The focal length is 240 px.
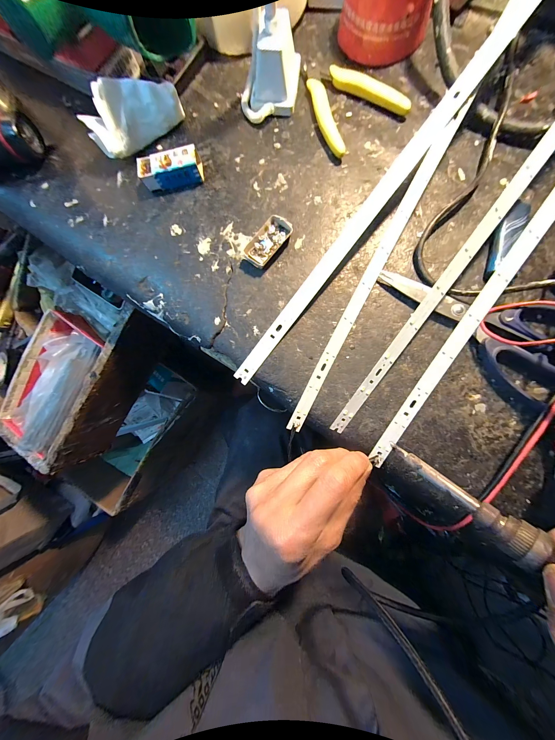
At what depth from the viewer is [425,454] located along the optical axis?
0.676ft

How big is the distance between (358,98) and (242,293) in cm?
23.7

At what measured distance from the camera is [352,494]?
0.636 feet

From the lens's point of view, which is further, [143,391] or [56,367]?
[143,391]

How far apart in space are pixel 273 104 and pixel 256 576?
0.446 m

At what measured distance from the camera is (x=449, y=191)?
0.227 meters

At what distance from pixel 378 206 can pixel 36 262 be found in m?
0.496

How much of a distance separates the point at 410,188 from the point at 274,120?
0.166 m

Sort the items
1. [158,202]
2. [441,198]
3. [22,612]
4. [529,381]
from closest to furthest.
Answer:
[529,381] < [441,198] < [158,202] < [22,612]

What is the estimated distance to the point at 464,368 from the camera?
209mm

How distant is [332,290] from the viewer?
226 mm

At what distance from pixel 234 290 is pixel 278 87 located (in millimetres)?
203

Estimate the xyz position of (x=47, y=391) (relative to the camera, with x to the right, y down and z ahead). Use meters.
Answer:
(-0.363, 0.034, 0.377)

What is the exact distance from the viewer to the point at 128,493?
28.16 inches

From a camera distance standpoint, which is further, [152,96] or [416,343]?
[152,96]

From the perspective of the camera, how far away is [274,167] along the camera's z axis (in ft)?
0.798

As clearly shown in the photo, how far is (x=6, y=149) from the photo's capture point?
0.844ft

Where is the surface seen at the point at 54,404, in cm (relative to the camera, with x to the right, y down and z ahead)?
(-34.9, 5.4, 37.5)

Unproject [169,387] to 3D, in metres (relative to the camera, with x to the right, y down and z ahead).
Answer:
(-0.357, 0.057, 0.792)

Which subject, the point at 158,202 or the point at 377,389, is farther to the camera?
the point at 158,202

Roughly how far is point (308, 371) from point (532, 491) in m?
0.205

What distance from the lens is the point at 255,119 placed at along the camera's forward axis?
9.75 inches

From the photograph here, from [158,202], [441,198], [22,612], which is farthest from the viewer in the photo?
[22,612]
